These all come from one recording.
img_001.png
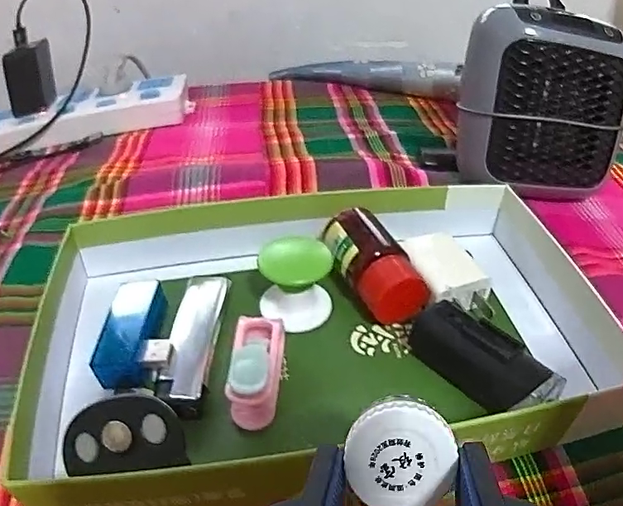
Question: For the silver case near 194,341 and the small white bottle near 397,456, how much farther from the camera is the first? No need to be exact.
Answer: 11 cm

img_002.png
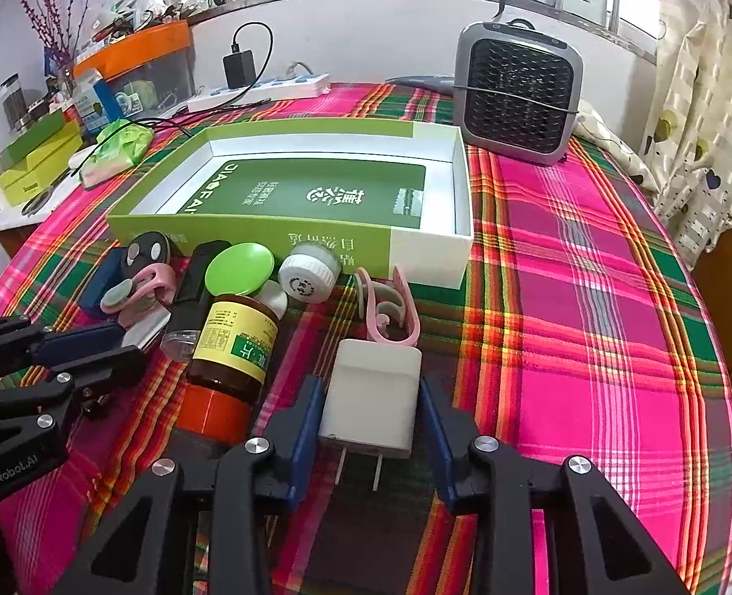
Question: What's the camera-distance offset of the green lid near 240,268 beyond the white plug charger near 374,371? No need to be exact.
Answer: 2 cm

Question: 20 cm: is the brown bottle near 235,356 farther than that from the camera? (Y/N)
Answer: N

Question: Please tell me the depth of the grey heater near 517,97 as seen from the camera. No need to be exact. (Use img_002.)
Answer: 21 cm

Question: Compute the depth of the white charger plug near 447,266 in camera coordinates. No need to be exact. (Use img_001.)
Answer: 24 cm

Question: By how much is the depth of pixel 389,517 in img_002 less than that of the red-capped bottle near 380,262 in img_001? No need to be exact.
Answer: 13 cm

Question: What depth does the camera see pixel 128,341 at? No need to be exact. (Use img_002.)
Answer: 13 cm

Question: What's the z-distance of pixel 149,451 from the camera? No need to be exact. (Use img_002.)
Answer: 11 cm

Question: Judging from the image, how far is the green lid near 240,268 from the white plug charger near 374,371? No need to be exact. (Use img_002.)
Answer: 7 cm

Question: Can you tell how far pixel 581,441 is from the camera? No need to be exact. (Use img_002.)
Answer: 10 cm

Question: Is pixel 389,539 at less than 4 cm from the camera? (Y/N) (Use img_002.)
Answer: N

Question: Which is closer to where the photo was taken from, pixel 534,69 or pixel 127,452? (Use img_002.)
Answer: pixel 127,452

